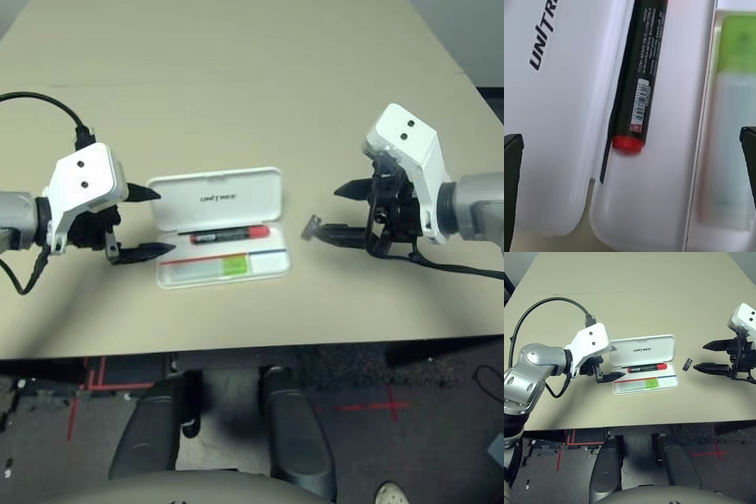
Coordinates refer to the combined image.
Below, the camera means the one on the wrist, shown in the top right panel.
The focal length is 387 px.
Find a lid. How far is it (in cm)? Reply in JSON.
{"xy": [521, 114], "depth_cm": 17.4}
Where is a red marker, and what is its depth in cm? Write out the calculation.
Position in the image: (642, 56)
Endpoints: (626, 51), (659, 57)
Apparent size = √((659 - 626)² + (57 - 51)²) = 34 px
Physical size ≈ 1.8 cm
Depth = focal length · physical size / apparent size = 387 · 1.8 / 34 = 20.5 cm
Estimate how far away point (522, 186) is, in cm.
17.3
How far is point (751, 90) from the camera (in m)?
0.196
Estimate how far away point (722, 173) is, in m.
0.192
